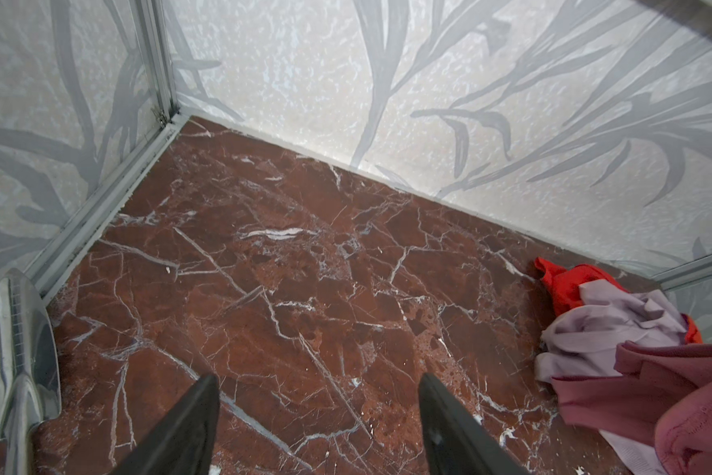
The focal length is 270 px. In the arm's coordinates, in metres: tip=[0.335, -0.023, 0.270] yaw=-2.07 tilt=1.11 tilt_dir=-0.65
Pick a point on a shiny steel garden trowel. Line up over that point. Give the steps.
Shiny steel garden trowel: pixel (11, 397)
Spot straight below the gripper: (252, 430)
Offset right in the image ≈ -0.225 m
Offset up in the image ≈ 0.023 m
Image right, in the arm's axes = (cos(yaw), sin(yaw)) = (cos(-2.07), sin(-2.07)) = (-0.479, -0.878)
Image up, in the arm's axes = (-sin(yaw), cos(yaw)) = (0.878, -0.479)
Move = offset right · image right + offset up · image up = -0.225 · (-0.479, -0.878) + 0.023 · (0.878, -0.479) = (0.128, 0.187) m
Goal = tip + move = (0.335, -0.023) + (0.128, 0.187) = (0.463, 0.164) m
Distance to move = √(0.128² + 0.187²) = 0.227 m
Lined up already (within 0.02 m)? 0.227 ≥ 0.02, so no
